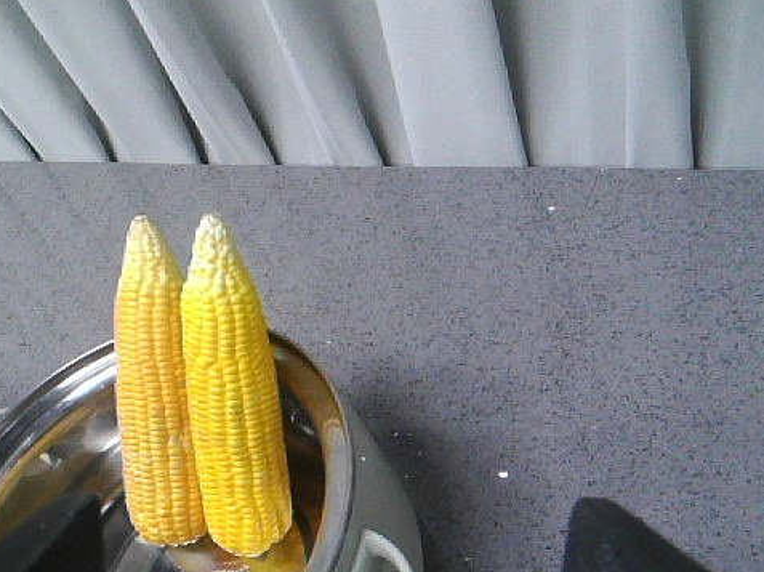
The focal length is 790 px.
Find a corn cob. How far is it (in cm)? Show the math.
Location: (228, 350)
Endpoints: (211, 214), (252, 555)
Size in the image = √((252 − 211)² + (555 − 214)²) = 343 px
Real size ≈ 17.6 cm
Depth = focal length × real size / size in the image = 790 × 17.6 / 343 = 40.5 cm
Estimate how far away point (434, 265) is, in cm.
60.9
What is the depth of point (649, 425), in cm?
46.6
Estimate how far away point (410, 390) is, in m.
0.540
